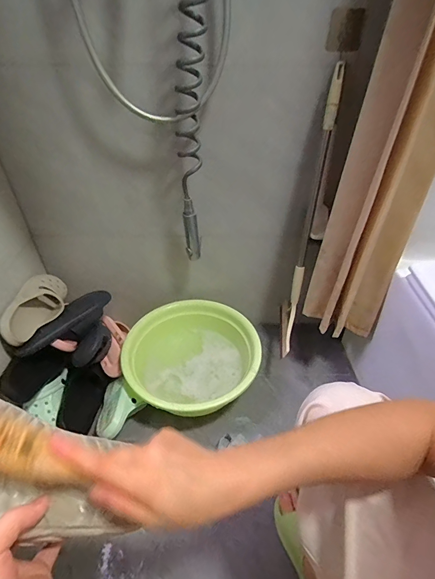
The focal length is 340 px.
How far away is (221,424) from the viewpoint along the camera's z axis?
900 millimetres

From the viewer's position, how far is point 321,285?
862 mm

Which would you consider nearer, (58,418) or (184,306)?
(58,418)

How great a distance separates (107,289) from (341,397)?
31.92 inches

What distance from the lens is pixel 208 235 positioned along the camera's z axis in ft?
3.20

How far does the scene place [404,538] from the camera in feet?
1.20

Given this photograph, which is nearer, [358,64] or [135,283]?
[358,64]

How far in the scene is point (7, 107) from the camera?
2.430 ft

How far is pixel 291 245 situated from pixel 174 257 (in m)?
0.34

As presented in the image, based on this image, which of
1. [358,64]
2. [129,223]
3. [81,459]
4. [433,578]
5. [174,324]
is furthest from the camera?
[174,324]

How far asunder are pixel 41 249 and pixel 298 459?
904 millimetres

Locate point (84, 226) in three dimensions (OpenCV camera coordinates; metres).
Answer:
(-0.370, -0.176, 0.952)

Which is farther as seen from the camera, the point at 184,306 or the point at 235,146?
the point at 184,306

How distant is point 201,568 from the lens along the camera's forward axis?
66.0 centimetres

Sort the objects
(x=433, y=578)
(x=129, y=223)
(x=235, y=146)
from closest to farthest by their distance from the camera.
(x=433, y=578) < (x=235, y=146) < (x=129, y=223)

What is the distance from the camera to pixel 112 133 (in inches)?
30.82

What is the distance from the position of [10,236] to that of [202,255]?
495 millimetres

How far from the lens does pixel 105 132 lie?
0.78 meters

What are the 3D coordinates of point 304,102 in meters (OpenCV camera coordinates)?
(0.178, -0.386, 0.703)

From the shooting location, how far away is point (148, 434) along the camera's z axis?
0.90 m

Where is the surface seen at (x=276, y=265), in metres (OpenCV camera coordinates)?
(0.177, -0.072, 1.017)

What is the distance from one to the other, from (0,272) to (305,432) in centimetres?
77.3

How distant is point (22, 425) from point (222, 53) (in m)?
0.71
